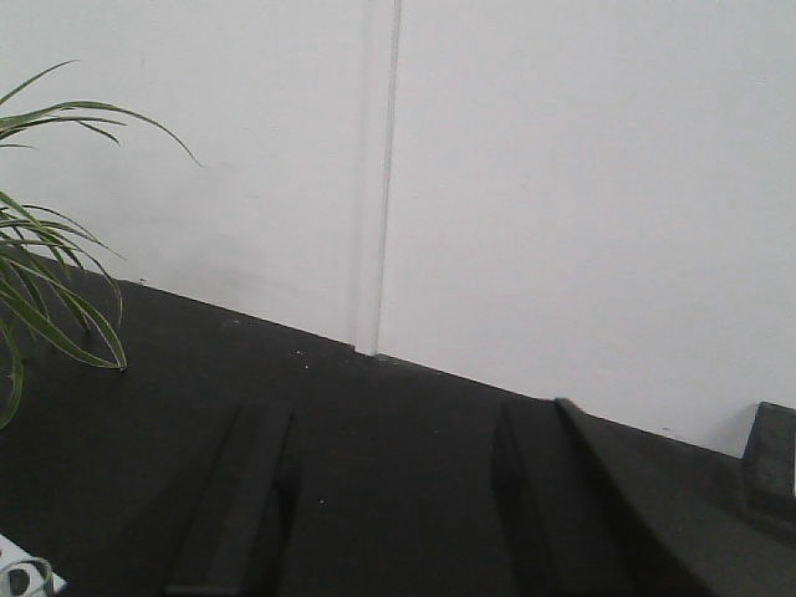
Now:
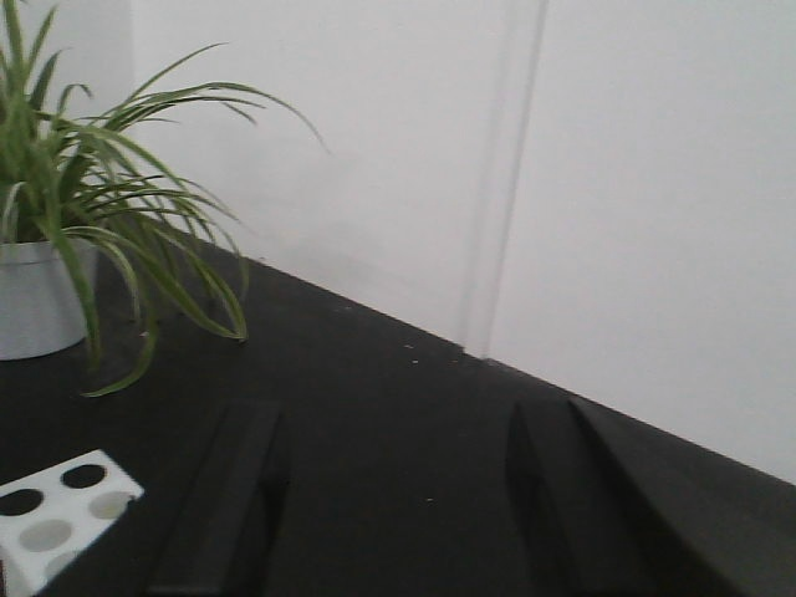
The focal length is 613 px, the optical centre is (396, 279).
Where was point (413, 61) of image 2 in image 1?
[274, 71]
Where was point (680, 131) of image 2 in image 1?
[526, 125]
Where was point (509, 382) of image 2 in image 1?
[400, 375]
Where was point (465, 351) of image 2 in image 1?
[356, 349]
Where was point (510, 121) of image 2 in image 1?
[374, 125]
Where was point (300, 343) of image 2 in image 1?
[187, 364]
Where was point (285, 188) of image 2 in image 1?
[157, 206]
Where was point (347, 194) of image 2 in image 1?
[223, 207]
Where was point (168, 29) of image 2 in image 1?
[11, 49]
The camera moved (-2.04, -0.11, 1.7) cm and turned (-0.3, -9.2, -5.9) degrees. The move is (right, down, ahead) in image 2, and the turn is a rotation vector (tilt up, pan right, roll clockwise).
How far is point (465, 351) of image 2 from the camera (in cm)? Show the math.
Match in image 1: (356, 349)
Lens distortion: small
With the camera's turn undone = (356, 349) rotated by (0.3, 9.2, 5.9) degrees = (448, 346)
Parallax in x = 448 − 465 = -17 px
Pixels from centre = 448 − 396 = 52 px
Depth = (focal length × move right − pixels from centre × move ahead) ÷ parallax = (613 × (-2.04) − 52 × 1.7) ÷ (-17) = (-1250.52 − 88.4) ÷ (-17) = -1338.92 ÷ (-17) = 78.8 cm
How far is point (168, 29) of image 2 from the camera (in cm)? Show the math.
Match in image 1: (11, 49)
Lens distortion: small
With the camera's turn undone = (11, 49) rotated by (0.3, 9.2, 5.9) degrees = (159, 33)
Parallax in x = 159 − 168 = -9 px, too small to triangulate
Depth by eye ≈ 99.6 cm
